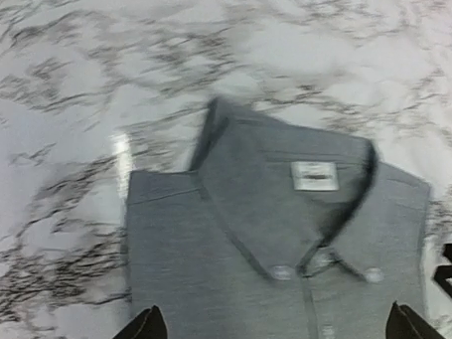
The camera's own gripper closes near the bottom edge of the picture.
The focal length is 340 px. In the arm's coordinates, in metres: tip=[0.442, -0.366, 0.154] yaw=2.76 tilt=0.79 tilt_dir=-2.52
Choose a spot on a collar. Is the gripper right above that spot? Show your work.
Collar: pixel (265, 216)
Spot straight below the gripper: (184, 273)
Offset right in the picture ≈ 0.056 m
Offset up in the picture ≈ 0.038 m
Picture right, in the arm's axes = (cos(yaw), sin(yaw)) = (cos(2.76), sin(2.76)) = (-0.928, 0.372)
Picture up, in the arm's axes = (-sin(yaw), cos(yaw)) = (-0.372, -0.928)
Move = offset right × picture right + offset up × picture up = 0.056 × (-0.928, 0.372) + 0.038 × (-0.372, -0.928) = (-0.066, -0.014) m
Target = tip + move = (0.442, -0.366) + (-0.066, -0.014) = (0.376, -0.380) m
Distance to move = √((-0.066)² + (-0.014)²) = 0.067 m
Lined up (within 0.02 m)? 0.067 ≥ 0.02, so no
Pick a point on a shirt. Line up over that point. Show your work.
Shirt: pixel (274, 252)
Spot straight below the gripper: (184, 273)
Offset right in the picture ≈ 0.061 m
Offset up in the picture ≈ 0.014 m
Picture right, in the arm's axes = (cos(yaw), sin(yaw)) = (cos(2.76), sin(2.76)) = (-0.928, 0.372)
Picture up, in the arm's axes = (-sin(yaw), cos(yaw)) = (-0.372, -0.928)
Move = offset right × picture right + offset up × picture up = 0.061 × (-0.928, 0.372) + 0.014 × (-0.372, -0.928) = (-0.062, 0.010) m
Target = tip + move = (0.442, -0.366) + (-0.062, 0.010) = (0.380, -0.356) m
Distance to move = √((-0.062)² + 0.010²) = 0.063 m
Lined up already (within 0.02 m)? 0.063 ≥ 0.02, so no
